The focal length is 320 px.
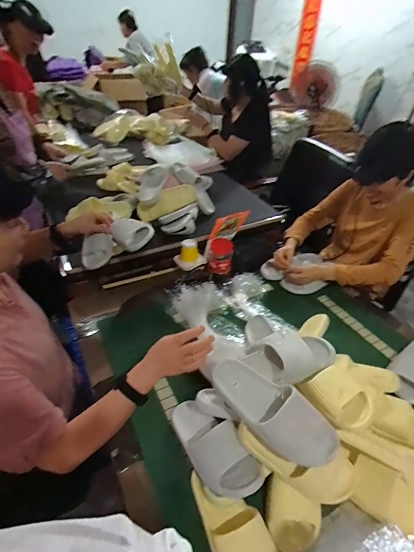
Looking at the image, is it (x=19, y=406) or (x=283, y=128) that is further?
(x=283, y=128)

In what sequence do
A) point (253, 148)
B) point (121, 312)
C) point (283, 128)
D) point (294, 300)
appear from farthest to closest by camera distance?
point (283, 128) → point (253, 148) → point (294, 300) → point (121, 312)

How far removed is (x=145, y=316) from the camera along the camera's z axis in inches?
39.81

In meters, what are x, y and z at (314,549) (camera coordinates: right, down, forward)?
(0.193, 0.491, 0.568)

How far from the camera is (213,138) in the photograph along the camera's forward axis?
179.2cm

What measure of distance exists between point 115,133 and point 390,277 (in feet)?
5.542

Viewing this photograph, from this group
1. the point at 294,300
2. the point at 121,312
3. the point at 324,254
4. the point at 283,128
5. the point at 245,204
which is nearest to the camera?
the point at 121,312

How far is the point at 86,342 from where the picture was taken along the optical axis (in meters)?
0.949

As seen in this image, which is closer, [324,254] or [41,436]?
[41,436]

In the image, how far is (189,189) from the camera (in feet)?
4.185

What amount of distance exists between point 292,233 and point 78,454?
40.35 inches

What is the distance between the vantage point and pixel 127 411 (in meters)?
0.623

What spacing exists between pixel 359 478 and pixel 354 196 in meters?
0.940

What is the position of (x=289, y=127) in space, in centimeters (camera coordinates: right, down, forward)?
(68.2, -123.3, 262.8)

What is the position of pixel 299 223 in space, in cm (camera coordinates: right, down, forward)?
(37.3, -21.3, 127.6)

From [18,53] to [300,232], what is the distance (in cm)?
146.3

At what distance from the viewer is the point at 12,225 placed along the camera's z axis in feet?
1.891

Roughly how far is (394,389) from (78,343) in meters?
0.862

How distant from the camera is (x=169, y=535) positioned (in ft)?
1.101

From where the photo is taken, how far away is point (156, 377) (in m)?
0.635

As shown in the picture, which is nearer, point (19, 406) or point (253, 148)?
point (19, 406)

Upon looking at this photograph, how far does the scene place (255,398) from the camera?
2.073 feet

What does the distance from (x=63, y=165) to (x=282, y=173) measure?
1221 mm
